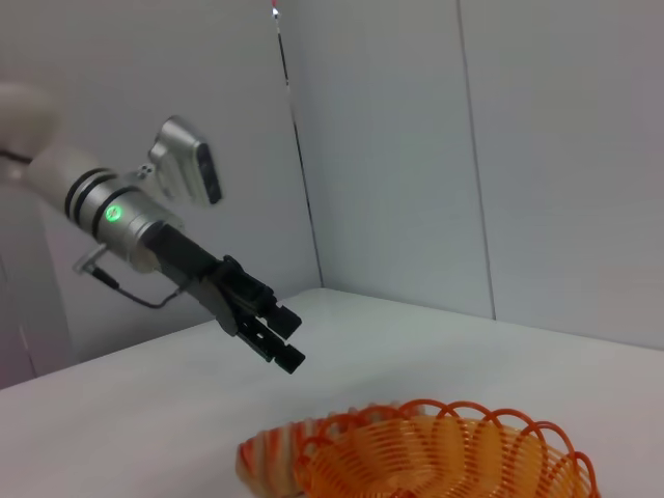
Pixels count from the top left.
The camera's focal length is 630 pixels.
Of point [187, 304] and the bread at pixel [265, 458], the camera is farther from point [187, 304].
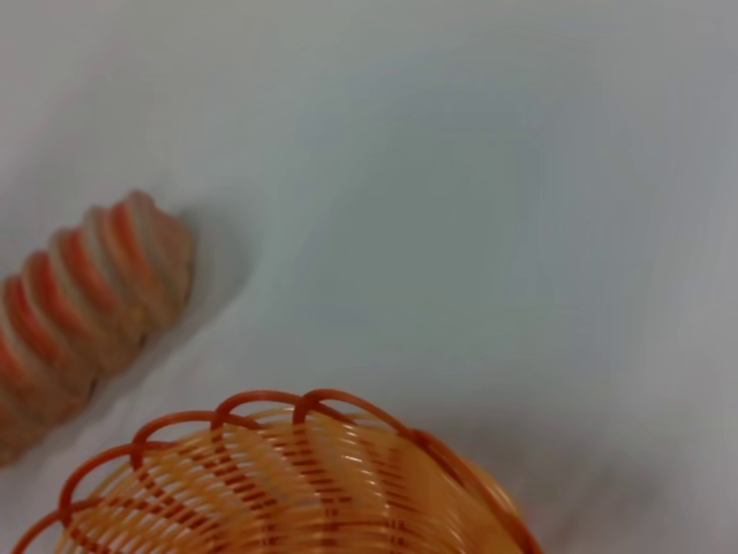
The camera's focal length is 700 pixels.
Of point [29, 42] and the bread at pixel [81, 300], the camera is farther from point [29, 42].
